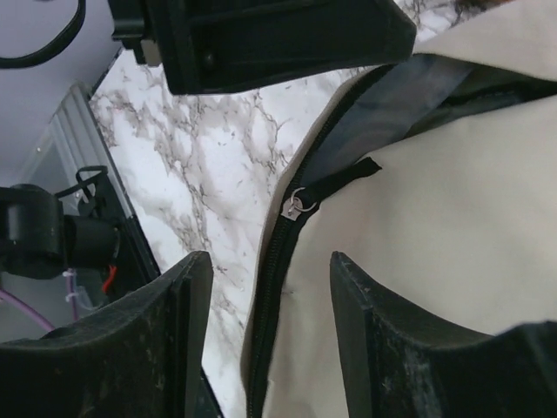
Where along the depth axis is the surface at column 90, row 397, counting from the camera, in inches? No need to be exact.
2 in
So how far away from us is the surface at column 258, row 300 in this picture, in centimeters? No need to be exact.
18 cm
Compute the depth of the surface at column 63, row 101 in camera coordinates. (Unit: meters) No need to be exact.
0.62 m
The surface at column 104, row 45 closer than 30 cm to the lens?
no
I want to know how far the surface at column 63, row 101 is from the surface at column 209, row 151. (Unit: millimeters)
361 mm
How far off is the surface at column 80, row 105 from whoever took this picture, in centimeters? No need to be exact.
58 cm
